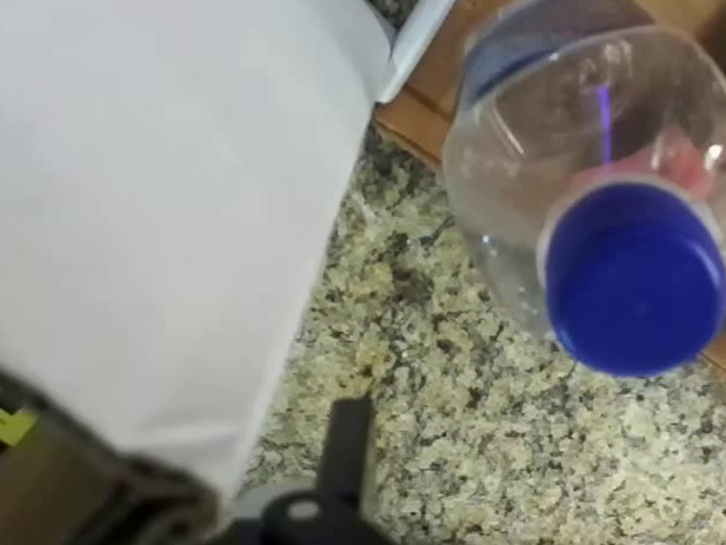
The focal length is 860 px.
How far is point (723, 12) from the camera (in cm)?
27.7
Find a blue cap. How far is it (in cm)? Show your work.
Pixel: (634, 267)
Edges: (615, 181), (654, 375)
Size in pixels = √((654 - 615)² + (375 - 181)²) = 198 px
Actual size ≈ 3.4 cm
Depth = focal length · actual size / size in pixels = 860 · 3.4 / 198 = 14.8 cm
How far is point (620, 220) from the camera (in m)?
0.137
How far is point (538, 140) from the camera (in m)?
0.175
